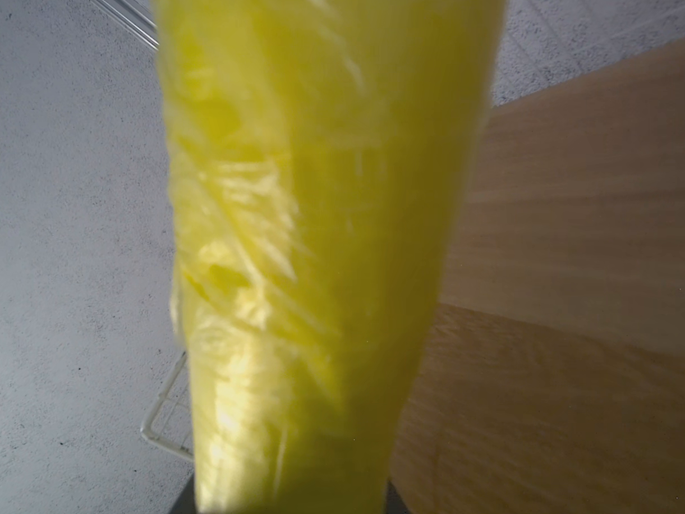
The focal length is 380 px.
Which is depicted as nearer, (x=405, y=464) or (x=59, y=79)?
(x=405, y=464)

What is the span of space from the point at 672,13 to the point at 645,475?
11.65 inches

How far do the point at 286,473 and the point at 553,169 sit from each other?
0.427 ft

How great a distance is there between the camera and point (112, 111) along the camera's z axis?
53.0 cm

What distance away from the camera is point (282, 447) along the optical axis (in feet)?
0.216

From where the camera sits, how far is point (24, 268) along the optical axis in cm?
48.5

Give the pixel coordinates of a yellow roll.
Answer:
(313, 194)

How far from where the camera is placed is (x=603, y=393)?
0.098 metres

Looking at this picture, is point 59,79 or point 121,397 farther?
point 121,397

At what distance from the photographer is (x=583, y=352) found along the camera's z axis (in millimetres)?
106

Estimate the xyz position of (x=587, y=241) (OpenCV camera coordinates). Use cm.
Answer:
(6.9, -0.4, 12.1)

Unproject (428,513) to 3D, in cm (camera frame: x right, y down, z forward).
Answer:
(2.3, 6.8, 11.2)

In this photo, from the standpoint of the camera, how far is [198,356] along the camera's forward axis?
68 millimetres

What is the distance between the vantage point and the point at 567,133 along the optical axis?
148 mm

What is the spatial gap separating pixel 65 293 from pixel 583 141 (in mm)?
623

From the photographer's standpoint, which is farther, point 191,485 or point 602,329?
point 602,329

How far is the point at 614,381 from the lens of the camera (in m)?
0.098

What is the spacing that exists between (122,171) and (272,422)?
1.955ft
